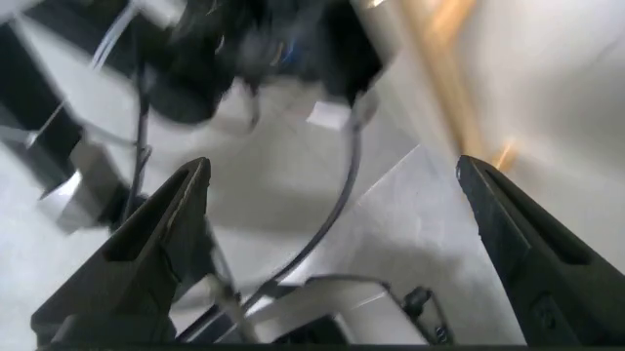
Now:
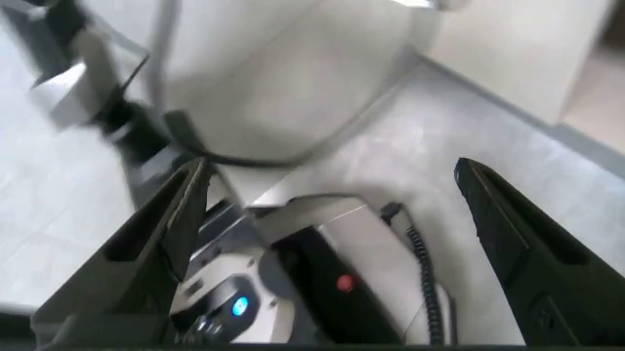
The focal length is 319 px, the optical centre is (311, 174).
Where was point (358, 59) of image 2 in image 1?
[342, 146]
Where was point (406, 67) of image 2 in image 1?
[402, 144]
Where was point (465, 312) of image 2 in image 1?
out of view
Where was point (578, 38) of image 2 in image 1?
[541, 170]
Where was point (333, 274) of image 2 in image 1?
out of view
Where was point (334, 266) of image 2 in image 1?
out of view
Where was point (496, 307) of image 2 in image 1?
out of view
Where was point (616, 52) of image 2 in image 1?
out of view
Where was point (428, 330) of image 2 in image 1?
out of view
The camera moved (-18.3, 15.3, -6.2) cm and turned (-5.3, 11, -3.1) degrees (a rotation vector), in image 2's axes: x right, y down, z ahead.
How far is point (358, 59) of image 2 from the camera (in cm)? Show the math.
Same point in image 1: (342, 146)
Lens distortion: small
Without the rotation = (342, 146) rotated by (5.3, -11, 3.1) degrees = (283, 116)
Disparity in x = 283 − 358 = -75 px
Pixels from centre = 283 − 311 = -28 px
Depth = (focal length × move right − pixels from centre × move ahead) / disparity = (319 × (-18.3) − (-28) × (-6.2)) / (-75) = (-5837.7 − 173.6) / (-75) = -6011.3 / (-75) = 80.2 cm
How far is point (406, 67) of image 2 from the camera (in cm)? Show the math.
Same point in image 1: (402, 144)
Lens distortion: small
Without the rotation = (402, 144) rotated by (5.3, -11, 3.1) degrees = (341, 119)
Disparity in x = 341 − 406 = -65 px
Pixels from centre = 341 − 311 = 30 px
Depth = (focal length × move right − pixels from centre × move ahead) / disparity = (319 × (-18.3) − 30 × (-6.2)) / (-65) = (-5837.7 − (-186)) / (-65) = -5651.7 / (-65) = 86.9 cm
